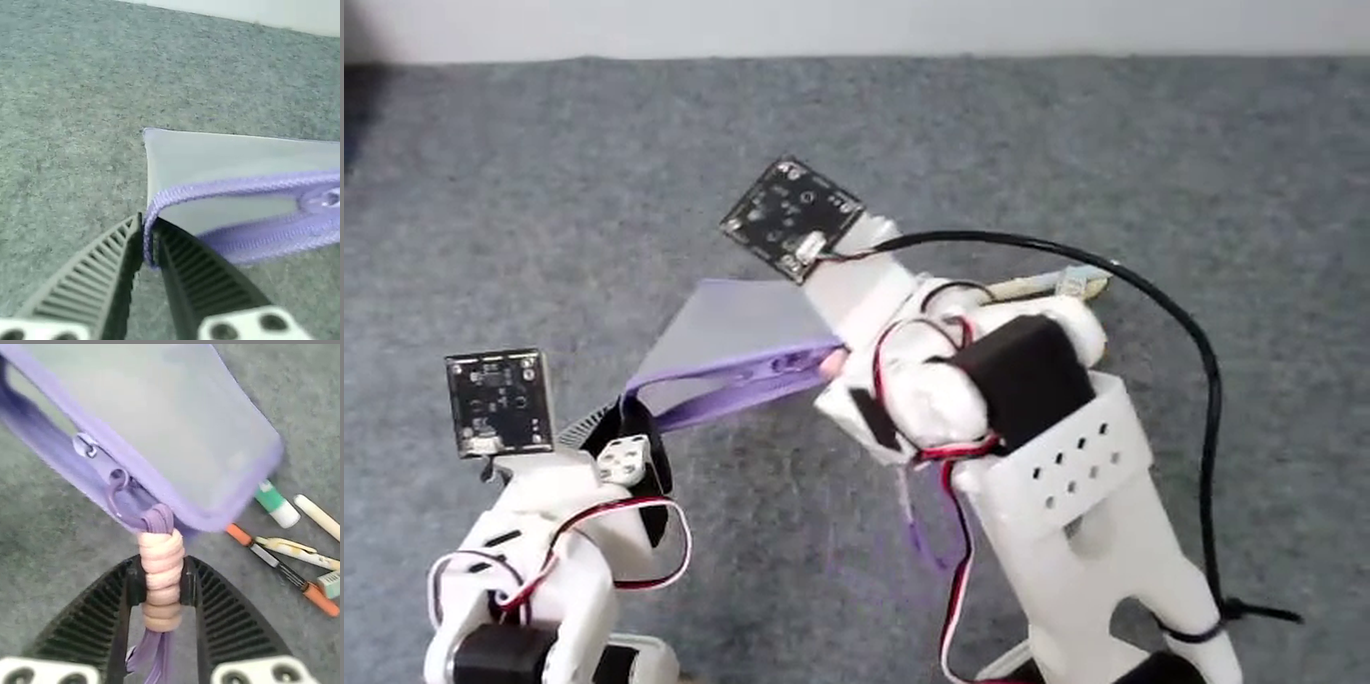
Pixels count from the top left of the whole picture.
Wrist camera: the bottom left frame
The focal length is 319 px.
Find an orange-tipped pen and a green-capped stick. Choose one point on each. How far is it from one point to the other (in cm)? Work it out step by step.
Orange-tipped pen: pixel (289, 574), depth ≈ 30.2 cm
Green-capped stick: pixel (277, 503), depth ≈ 29.6 cm
Gap in the image plane ≈ 6.8 cm
Depth gap = 30.2 − 29.6 = 0.6 cm
Distance = √(gap in the image plane² + depth gap²) = √(6.8² + 0.6²) = 6.8 cm
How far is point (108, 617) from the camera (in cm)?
9.5
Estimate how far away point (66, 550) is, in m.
0.28
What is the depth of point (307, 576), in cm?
31.4
